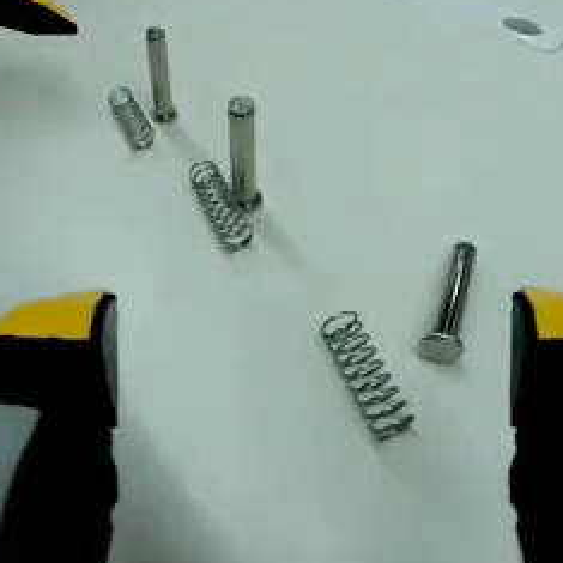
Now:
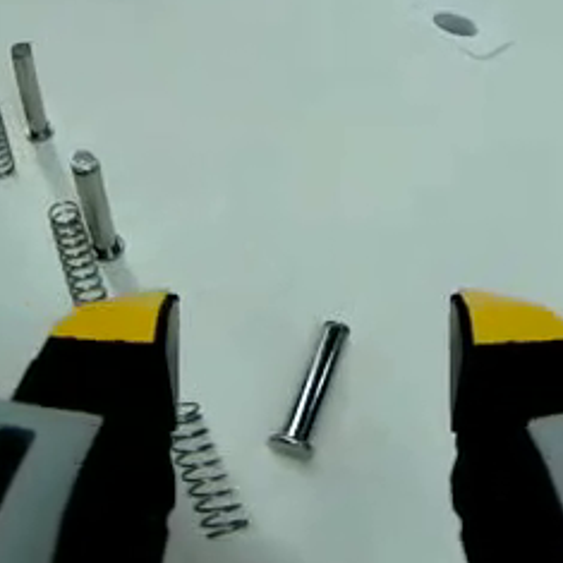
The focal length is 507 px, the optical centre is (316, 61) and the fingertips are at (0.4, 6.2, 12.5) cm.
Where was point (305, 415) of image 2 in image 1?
[453, 317]
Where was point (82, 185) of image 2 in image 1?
[236, 130]
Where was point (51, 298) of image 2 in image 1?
[197, 245]
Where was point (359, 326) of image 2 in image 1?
[483, 250]
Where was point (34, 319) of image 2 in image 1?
[178, 266]
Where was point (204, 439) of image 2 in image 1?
[366, 342]
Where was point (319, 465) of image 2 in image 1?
[466, 369]
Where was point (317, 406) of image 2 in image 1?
[460, 311]
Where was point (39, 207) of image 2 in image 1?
[177, 171]
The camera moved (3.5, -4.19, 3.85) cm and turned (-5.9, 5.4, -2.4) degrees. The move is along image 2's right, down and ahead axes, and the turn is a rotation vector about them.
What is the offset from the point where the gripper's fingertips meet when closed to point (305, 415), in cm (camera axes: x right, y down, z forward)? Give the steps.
In image 1: (453, 317)
Lens distortion: too large to triangulate
Depth ≈ 14.3 cm
Right of the camera ≈ -0.4 cm
Down from the camera ≈ 12.2 cm
From the fingertips = (right, down, depth) - fingertips = (-0.4, 12.2, 14.3) - (0.4, 6.2, 12.5) = (-0.8, 6.0, 1.8) cm
Between the fingers? no
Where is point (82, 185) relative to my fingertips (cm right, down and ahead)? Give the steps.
In image 1: (236, 130)
Lens distortion: too large to triangulate
Depth ≈ 17.3 cm
Right of the camera ≈ -8.8 cm
Down from the camera ≈ 4.7 cm
From the fingertips = (right, down, depth) - fingertips = (-8.8, 4.7, 17.3) - (0.4, 6.2, 12.5) = (-9.2, -1.5, 4.8) cm
Between the fingers? no
